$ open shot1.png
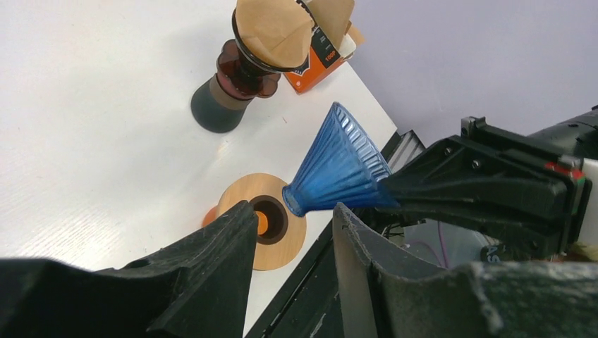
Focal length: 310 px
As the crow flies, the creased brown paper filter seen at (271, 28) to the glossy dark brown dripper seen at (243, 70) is 7.5 centimetres.
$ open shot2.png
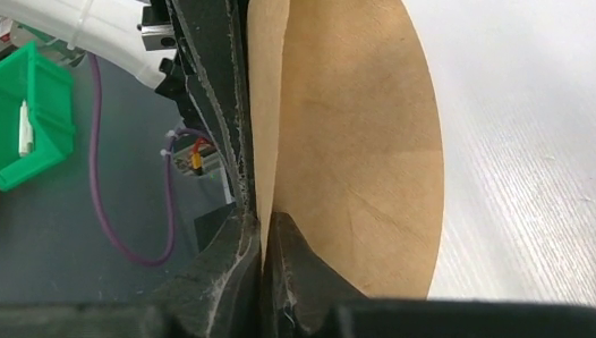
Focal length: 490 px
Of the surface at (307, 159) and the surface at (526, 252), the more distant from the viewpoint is the surface at (526, 252).
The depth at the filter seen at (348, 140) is 13.1 centimetres.
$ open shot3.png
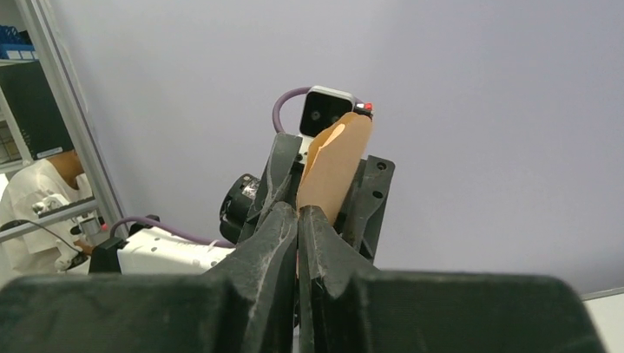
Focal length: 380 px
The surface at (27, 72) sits 82.3 centimetres from the camera.
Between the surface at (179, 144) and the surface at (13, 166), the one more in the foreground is the surface at (179, 144).
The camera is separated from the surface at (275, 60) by 66.1 centimetres.
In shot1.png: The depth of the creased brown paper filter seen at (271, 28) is 37.1 centimetres.
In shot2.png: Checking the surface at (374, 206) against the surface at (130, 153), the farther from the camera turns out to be the surface at (130, 153).
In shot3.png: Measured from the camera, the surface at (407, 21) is 64.4 centimetres away.
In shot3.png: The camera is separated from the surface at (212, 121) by 69.1 centimetres.
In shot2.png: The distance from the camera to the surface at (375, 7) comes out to 12.1 centimetres.
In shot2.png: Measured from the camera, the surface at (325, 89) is 12.7 centimetres away.
